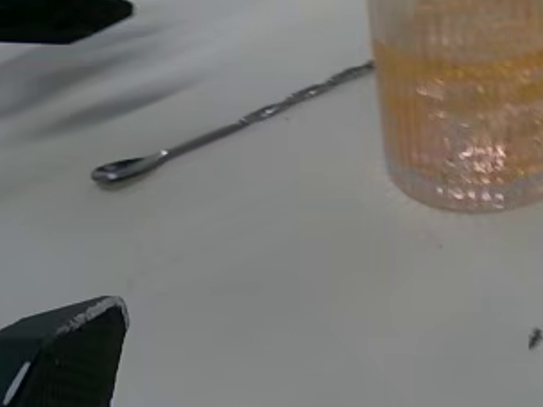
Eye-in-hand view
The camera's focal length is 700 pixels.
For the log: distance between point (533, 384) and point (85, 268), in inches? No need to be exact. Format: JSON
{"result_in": 6}
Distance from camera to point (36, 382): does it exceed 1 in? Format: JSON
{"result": true}
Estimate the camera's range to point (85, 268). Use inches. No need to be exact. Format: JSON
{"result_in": 10}
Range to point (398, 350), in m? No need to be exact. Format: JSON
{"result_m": 0.19}
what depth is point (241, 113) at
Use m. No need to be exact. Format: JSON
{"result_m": 0.31}
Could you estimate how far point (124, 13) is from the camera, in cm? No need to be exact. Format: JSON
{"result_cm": 33}
